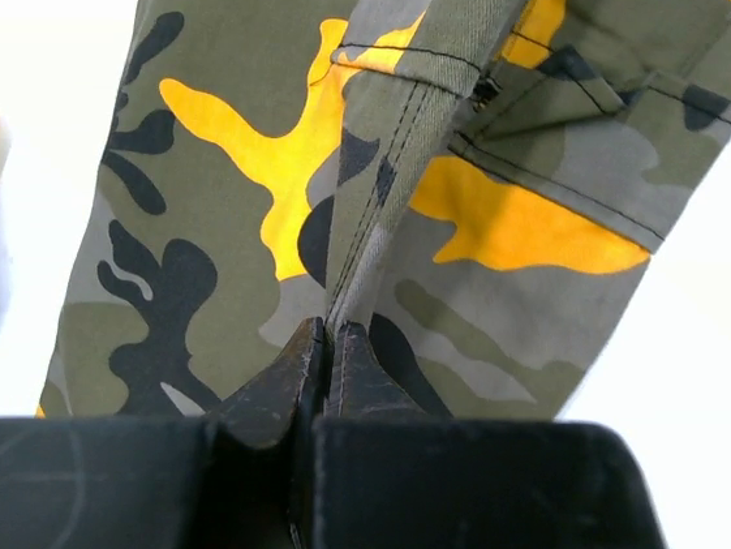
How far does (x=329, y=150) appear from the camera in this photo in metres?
0.230

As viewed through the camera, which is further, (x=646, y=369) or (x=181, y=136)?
(x=181, y=136)

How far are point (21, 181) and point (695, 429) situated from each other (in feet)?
1.196

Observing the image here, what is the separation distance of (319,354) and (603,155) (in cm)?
15.3

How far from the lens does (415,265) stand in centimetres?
23.2

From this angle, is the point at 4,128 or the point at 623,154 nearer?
the point at 623,154

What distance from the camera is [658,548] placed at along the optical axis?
0.097ft

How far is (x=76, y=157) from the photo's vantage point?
282 mm

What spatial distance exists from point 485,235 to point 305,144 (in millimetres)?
91

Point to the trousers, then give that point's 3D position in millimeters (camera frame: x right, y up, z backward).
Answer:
(246,155), at (-57, 57, -244)

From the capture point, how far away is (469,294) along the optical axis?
0.226m

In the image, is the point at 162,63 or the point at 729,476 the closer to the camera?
the point at 729,476

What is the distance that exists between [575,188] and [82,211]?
254 millimetres

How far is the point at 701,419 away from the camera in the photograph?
20.8 centimetres

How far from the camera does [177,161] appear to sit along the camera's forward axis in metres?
0.251

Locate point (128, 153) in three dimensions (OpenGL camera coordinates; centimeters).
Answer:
(-12.0, 6.2, -25.6)

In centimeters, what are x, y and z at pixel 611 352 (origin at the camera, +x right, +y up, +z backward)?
(10.3, -3.3, -21.6)

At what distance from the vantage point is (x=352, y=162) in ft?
0.466
